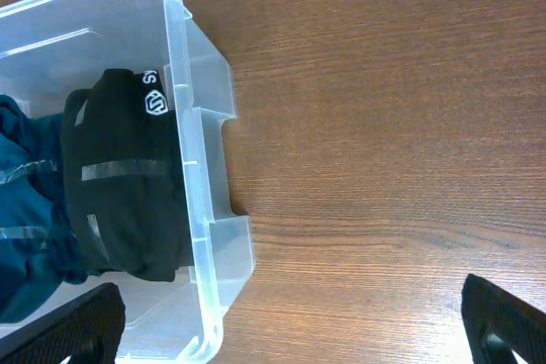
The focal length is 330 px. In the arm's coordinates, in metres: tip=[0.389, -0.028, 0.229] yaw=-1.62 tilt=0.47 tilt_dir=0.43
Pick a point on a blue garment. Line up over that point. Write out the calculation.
Blue garment: pixel (28, 262)
Going straight down, the gripper lands at: (334, 213)
Error right in the image ≈ -0.298 m
Error up in the image ≈ -0.053 m
Image right, in the arm's axes = (cos(yaw), sin(yaw)) = (cos(-1.62), sin(-1.62)) = (-0.049, -0.999)
Image up, in the arm's axes = (-sin(yaw), cos(yaw)) = (0.999, -0.049)
Move = error right · image right + error up · image up = -0.298 · (-0.049, -0.999) + (-0.053) · (0.999, -0.049) = (-0.038, 0.300) m
New position = tip + move = (0.389, -0.028) + (-0.038, 0.300) = (0.351, 0.272) m
Distance to move = √((-0.038)² + 0.300²) = 0.302 m
Already lined up (within 0.02 m)? 0.302 ≥ 0.02, so no
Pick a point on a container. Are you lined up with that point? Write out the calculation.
Container: pixel (39, 47)
Going straight down, the gripper lands at: (334, 213)
Error right in the image ≈ -0.261 m
Error up in the image ≈ 0.153 m
Image right, in the arm's axes = (cos(yaw), sin(yaw)) = (cos(-1.62), sin(-1.62)) = (-0.049, -0.999)
Image up, in the arm's axes = (-sin(yaw), cos(yaw)) = (0.999, -0.049)
Move = error right · image right + error up · image up = -0.261 · (-0.049, -0.999) + 0.153 · (0.999, -0.049) = (0.166, 0.253) m
New position = tip + move = (0.389, -0.028) + (0.166, 0.253) = (0.555, 0.225) m
Distance to move = √(0.166² + 0.253²) = 0.303 m
Lined up (within 0.02 m)? 0.303 ≥ 0.02, so no
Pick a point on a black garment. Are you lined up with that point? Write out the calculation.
Black garment: pixel (122, 161)
Going straight down, the gripper lands at: (334, 213)
Error right in the image ≈ -0.170 m
Error up in the image ≈ 0.048 m
Image right, in the arm's axes = (cos(yaw), sin(yaw)) = (cos(-1.62), sin(-1.62)) = (-0.049, -0.999)
Image up, in the arm's axes = (-sin(yaw), cos(yaw)) = (0.999, -0.049)
Move = error right · image right + error up · image up = -0.170 · (-0.049, -0.999) + 0.048 · (0.999, -0.049) = (0.056, 0.167) m
New position = tip + move = (0.389, -0.028) + (0.056, 0.167) = (0.445, 0.139) m
Distance to move = √(0.056² + 0.167²) = 0.176 m
Lined up (within 0.02 m)? 0.176 ≥ 0.02, so no
